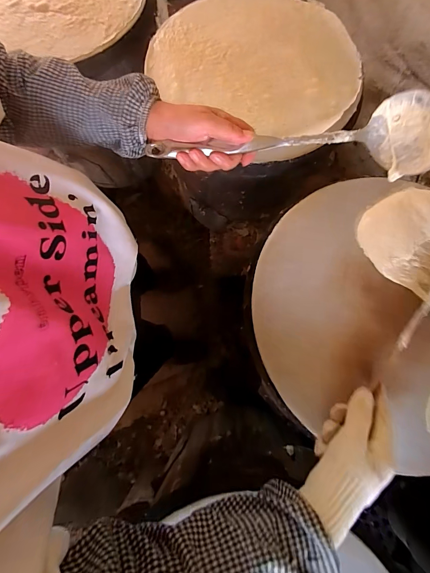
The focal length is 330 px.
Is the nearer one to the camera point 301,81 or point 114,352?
point 114,352

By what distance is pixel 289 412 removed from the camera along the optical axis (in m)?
0.492

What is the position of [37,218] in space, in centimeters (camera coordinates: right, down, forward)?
(-15.1, -6.3, 27.9)

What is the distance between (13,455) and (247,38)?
2.180 ft

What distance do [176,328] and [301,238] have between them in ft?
3.241

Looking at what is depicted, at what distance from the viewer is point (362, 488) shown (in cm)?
38.4

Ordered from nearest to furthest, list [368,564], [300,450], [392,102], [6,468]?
[6,468] → [392,102] → [368,564] → [300,450]

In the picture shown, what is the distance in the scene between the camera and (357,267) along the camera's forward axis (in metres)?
0.483

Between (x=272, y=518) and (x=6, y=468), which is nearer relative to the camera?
(x=6, y=468)

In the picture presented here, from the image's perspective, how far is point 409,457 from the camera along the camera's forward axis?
1.560 ft

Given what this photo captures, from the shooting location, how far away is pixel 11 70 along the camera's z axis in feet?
1.011

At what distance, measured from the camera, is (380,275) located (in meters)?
0.476

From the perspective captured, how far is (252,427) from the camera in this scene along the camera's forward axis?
2.604 ft

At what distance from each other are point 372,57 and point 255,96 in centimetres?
49.1

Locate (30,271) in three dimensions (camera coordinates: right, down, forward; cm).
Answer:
(-14.8, -1.8, 27.4)

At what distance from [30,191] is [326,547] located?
0.405 metres

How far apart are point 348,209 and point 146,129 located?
32.9cm

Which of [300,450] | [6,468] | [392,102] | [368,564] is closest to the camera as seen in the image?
[6,468]

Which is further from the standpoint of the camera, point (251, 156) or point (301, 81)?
point (301, 81)

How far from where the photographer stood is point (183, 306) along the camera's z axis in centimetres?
140.5

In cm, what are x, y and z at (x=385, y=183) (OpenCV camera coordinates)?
(27.0, -17.0, 49.1)

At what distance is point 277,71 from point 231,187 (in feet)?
0.778

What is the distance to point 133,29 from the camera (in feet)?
1.786
